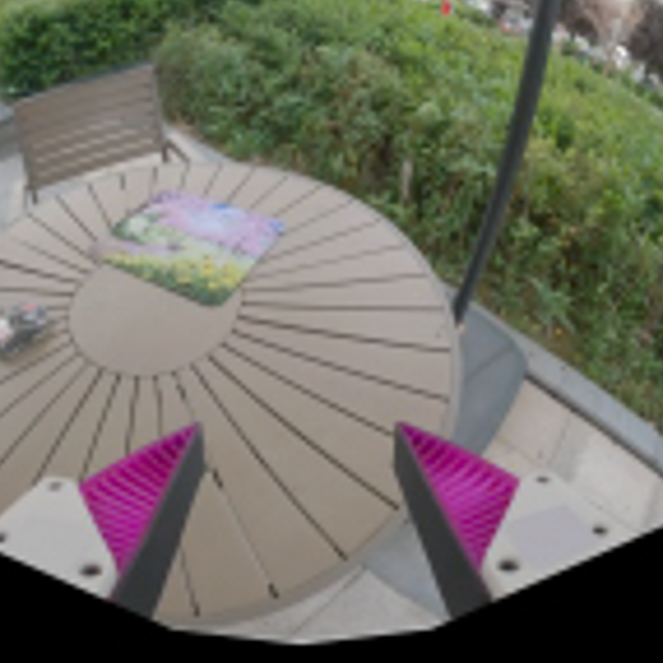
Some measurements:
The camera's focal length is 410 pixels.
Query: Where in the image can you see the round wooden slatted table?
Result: (248, 387)
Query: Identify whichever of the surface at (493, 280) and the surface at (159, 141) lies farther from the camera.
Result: The surface at (493, 280)
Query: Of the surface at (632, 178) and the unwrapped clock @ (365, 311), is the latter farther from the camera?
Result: I don't see the unwrapped clock anywhere in the frame.
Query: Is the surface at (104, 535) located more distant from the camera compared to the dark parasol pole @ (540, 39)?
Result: Nope
